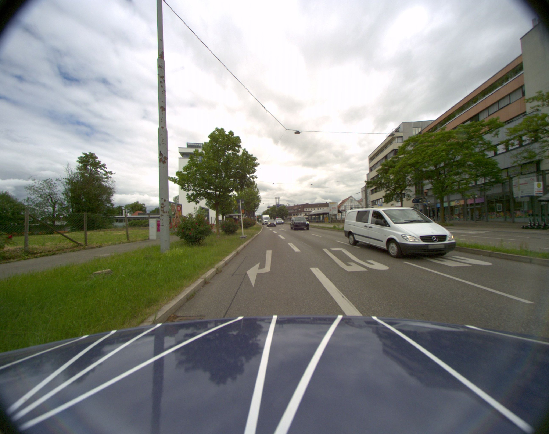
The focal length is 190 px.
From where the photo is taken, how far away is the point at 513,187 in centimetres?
2355

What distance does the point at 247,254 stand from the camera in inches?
358

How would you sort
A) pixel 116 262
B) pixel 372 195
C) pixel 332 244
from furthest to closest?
pixel 372 195, pixel 332 244, pixel 116 262

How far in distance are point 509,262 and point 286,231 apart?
63.2ft

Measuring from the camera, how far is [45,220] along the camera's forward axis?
28.6m

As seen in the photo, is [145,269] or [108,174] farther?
[108,174]

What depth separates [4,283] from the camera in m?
4.43

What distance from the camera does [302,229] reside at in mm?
26030

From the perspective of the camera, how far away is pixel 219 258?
293 inches

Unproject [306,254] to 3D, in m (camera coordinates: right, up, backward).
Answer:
(1.42, -1.63, -8.99)

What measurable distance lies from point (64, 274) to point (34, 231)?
36.8 metres

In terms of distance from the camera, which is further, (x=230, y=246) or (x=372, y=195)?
(x=372, y=195)

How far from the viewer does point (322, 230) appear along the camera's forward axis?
2298cm

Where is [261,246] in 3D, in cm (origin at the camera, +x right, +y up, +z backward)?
(-82, -165, -1150)

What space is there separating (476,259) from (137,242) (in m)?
17.5

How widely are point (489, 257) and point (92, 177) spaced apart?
50567 millimetres

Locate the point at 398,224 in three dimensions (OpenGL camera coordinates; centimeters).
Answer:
(495, -21, -776)

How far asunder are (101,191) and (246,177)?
32755mm

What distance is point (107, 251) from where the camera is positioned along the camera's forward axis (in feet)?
32.6

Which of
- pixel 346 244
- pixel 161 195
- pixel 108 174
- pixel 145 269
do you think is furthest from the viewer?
pixel 108 174

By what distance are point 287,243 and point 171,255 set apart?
7267 millimetres

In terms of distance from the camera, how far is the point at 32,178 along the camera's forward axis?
1125 inches

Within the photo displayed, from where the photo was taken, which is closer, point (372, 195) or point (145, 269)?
point (145, 269)
